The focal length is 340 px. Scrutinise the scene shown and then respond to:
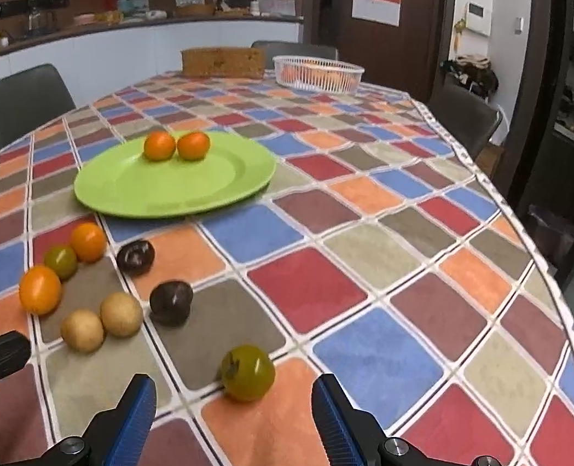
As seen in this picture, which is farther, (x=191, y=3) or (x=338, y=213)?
(x=191, y=3)

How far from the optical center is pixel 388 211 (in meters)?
0.347

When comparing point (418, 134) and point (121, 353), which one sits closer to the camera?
point (121, 353)

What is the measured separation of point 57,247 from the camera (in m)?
0.212

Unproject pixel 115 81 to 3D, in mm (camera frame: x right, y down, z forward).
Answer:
(-851, -845, 1495)

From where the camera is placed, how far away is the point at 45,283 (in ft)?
0.598

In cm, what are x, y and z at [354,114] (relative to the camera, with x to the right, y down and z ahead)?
(14.8, -25.4, 68.2)

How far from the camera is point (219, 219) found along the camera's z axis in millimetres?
298

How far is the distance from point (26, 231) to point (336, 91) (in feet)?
2.659

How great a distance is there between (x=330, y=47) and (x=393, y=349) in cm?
138.1

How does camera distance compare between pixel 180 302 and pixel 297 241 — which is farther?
pixel 297 241

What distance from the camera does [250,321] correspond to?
0.207 m

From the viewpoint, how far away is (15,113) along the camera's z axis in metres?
0.824

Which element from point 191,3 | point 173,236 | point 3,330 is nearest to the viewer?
point 3,330

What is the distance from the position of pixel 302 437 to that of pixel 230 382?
0.155 feet

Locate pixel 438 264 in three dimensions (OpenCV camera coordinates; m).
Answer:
(0.137, 0.023, 0.283)

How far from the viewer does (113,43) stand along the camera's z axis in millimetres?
1398

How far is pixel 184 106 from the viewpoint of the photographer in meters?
0.645

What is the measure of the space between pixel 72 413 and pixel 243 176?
0.888 feet

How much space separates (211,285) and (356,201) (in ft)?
0.634

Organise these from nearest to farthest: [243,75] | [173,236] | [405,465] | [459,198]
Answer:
[405,465] < [173,236] < [459,198] < [243,75]

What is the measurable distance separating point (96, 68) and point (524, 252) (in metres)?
1.743

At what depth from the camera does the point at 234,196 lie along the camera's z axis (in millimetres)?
293
